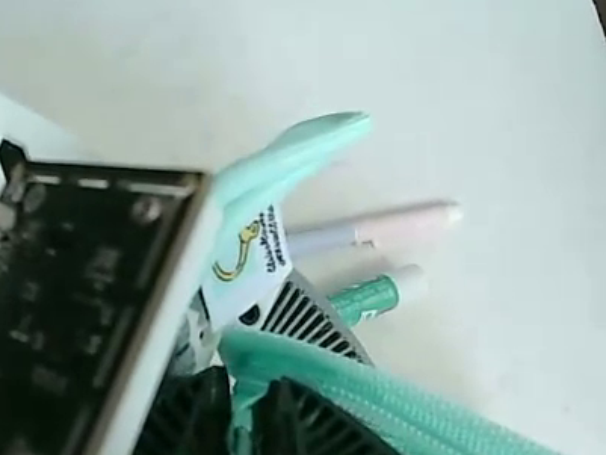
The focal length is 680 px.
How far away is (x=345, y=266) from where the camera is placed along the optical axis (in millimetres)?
365

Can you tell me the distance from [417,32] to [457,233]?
125 mm

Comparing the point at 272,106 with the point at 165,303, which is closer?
the point at 165,303

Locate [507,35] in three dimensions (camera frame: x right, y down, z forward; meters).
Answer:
(0.131, -0.123, 0.461)

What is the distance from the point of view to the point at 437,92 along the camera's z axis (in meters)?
0.424

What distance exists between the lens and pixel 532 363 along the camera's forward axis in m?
0.404

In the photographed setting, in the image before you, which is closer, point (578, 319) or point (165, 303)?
point (165, 303)

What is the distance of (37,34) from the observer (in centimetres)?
33.0

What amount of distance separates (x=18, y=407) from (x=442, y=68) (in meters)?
0.376

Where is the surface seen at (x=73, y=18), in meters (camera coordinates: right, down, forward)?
(-0.113, -0.103, 0.339)

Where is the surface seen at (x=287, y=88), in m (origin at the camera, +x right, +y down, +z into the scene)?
(-0.008, -0.076, 0.378)

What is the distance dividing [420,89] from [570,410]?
210mm

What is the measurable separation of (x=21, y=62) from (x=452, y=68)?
0.251m

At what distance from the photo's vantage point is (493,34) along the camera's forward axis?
0.456m

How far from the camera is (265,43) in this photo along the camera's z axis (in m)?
0.380

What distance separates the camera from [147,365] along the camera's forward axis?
93 mm

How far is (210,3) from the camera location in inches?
14.61

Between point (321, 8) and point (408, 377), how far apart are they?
0.213 metres

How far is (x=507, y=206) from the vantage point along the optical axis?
1.396 feet

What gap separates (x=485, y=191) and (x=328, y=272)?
123 millimetres
